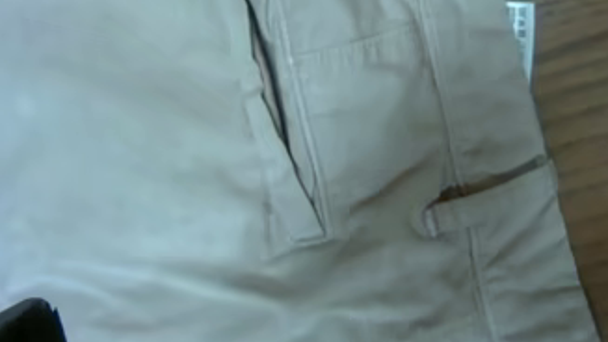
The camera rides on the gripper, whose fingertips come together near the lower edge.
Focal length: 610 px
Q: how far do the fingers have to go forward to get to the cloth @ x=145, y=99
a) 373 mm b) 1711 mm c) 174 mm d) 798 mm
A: c
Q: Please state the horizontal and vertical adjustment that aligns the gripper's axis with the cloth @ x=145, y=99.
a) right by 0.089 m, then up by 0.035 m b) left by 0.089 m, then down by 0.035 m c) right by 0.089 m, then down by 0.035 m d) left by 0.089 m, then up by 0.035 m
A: b
